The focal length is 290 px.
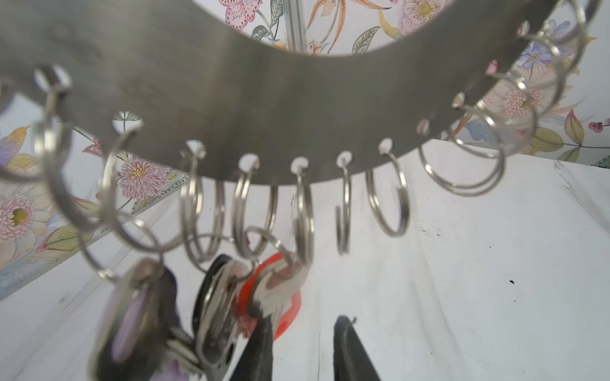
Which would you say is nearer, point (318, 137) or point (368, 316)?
point (318, 137)

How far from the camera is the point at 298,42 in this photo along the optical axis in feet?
2.511

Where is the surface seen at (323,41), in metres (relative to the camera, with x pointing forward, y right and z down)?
(0.739, 0.048, -0.364)

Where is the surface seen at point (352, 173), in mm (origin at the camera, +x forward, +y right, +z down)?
(72, 12, -4)

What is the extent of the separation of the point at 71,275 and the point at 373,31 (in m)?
0.704

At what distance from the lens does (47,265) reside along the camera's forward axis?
46.7cm

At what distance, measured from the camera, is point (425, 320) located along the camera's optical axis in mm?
308

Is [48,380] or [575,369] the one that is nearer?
[575,369]

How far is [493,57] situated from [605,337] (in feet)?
1.121

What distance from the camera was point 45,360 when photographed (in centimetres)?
32.2

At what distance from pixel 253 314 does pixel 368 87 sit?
3.74 inches

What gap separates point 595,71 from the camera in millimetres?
472

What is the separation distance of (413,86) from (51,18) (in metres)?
0.066

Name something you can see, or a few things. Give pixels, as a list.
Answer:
- keyring [193,197]
- keys [207,321]
- orange-red fob [290,321]

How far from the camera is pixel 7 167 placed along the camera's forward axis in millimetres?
406

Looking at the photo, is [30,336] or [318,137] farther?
[30,336]

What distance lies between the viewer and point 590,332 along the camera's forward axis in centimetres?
28.1

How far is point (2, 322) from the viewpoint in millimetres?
366
